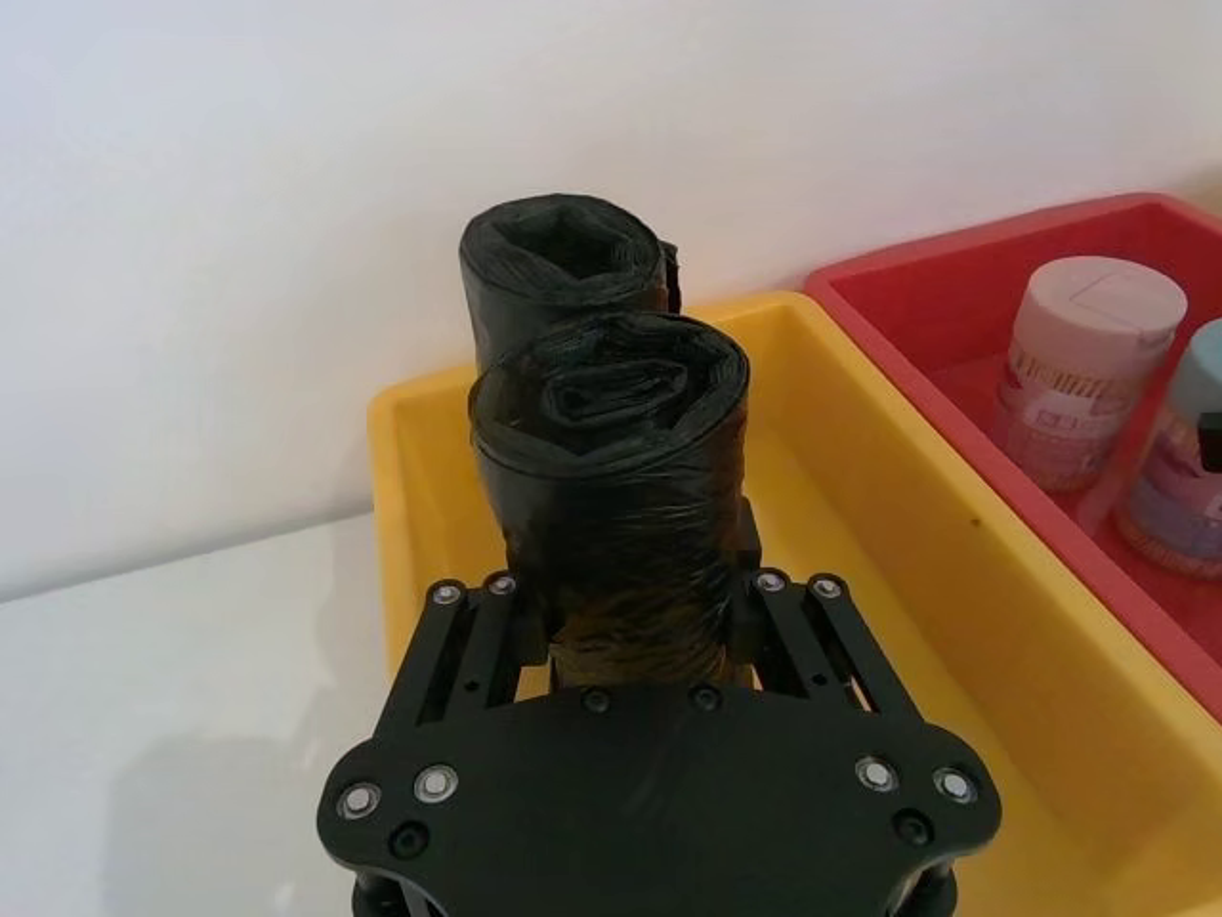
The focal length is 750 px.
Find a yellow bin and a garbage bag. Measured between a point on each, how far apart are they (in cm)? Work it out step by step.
Yellow bin: pixel (411, 480), depth ≈ 27.2 cm
Garbage bag: pixel (606, 480), depth ≈ 12.7 cm
Gap in the image plane ≈ 7.1 cm
Depth gap = 27.2 − 12.7 = 14.5 cm
Distance = √(gap in the image plane² + depth gap²) = √(7.1² + 14.5²) = 16.1 cm
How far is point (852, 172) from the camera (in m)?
0.299
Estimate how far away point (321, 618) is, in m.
0.306
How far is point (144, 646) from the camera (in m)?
0.300
